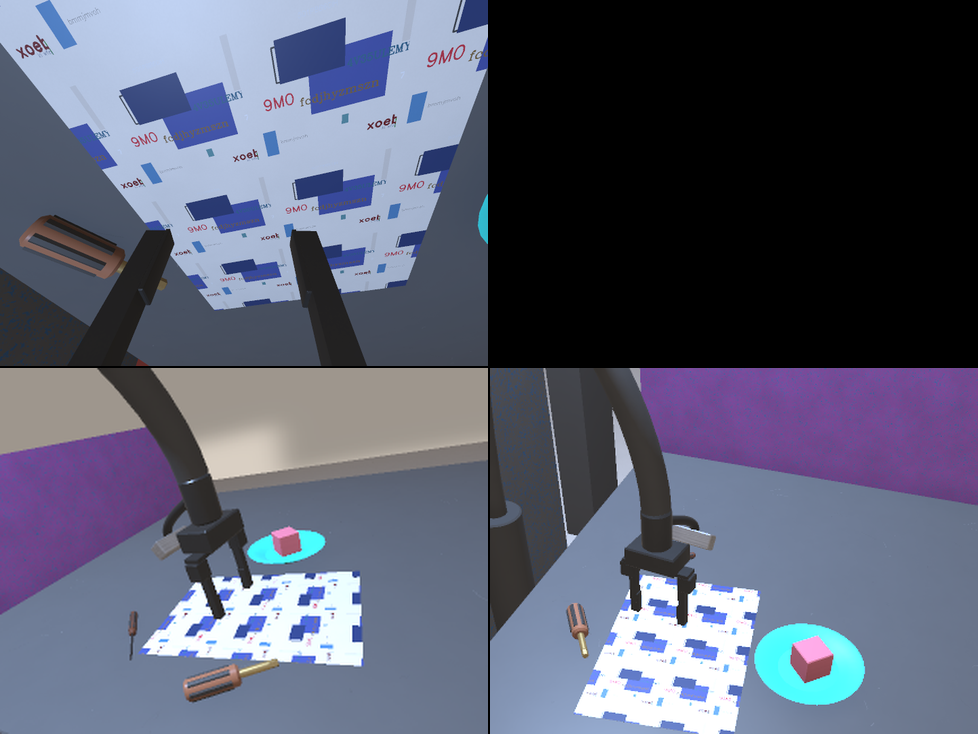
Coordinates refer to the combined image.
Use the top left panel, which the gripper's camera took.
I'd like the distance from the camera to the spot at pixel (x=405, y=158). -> That's 12.4 cm.
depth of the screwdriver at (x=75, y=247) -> The camera is 14.2 cm from the screwdriver at (x=75, y=247).
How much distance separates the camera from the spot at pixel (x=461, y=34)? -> About 8.8 cm.
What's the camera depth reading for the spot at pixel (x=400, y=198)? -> I'd say 14.3 cm.
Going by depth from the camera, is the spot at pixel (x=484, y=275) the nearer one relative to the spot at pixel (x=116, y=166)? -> nope
